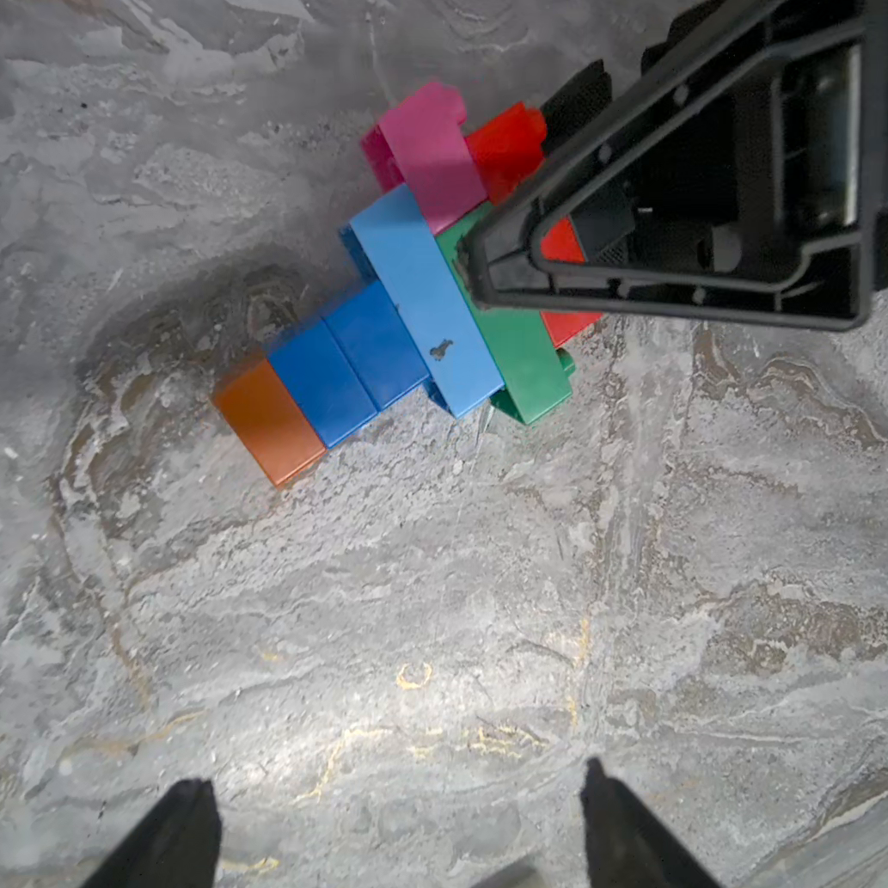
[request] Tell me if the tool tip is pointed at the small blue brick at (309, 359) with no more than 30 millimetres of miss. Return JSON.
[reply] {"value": false}
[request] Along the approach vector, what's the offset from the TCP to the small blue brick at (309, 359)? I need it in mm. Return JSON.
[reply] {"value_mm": 106}
